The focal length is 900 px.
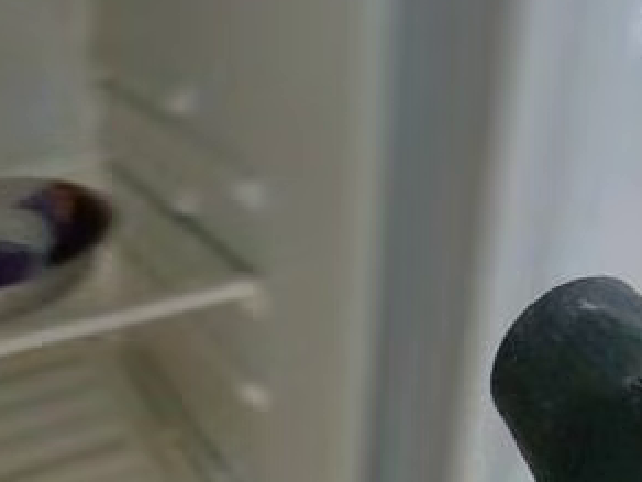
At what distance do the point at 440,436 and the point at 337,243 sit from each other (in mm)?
93

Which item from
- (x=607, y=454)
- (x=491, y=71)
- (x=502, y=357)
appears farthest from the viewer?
(x=491, y=71)

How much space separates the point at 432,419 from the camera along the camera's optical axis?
36.2 centimetres

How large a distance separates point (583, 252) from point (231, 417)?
33.3 cm

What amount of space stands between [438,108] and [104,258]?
0.23 meters

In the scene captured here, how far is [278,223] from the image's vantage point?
441 millimetres

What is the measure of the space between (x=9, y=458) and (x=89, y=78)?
0.27 m

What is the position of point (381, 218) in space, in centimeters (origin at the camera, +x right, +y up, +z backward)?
(2.2, 0.8, -35.3)

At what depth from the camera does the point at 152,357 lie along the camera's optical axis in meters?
0.67

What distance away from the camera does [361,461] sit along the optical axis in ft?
1.33

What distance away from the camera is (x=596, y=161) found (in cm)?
24.8

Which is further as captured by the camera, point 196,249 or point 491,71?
point 196,249

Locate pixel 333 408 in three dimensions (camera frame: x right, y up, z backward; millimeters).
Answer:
(5, -81, -431)

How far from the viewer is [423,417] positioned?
1.226ft

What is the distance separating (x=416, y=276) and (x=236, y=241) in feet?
0.51

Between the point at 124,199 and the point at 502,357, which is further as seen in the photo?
the point at 124,199

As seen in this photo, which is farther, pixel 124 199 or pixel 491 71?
pixel 124 199

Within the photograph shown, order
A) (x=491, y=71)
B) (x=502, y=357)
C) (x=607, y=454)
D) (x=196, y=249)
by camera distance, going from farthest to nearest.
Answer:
(x=196, y=249) > (x=491, y=71) > (x=502, y=357) > (x=607, y=454)

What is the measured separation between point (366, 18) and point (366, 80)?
0.02 metres

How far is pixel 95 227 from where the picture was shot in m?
0.49

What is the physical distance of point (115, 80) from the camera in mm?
601

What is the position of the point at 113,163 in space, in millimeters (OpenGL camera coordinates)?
(-152, 56, -644)

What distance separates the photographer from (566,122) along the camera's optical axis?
0.25 meters
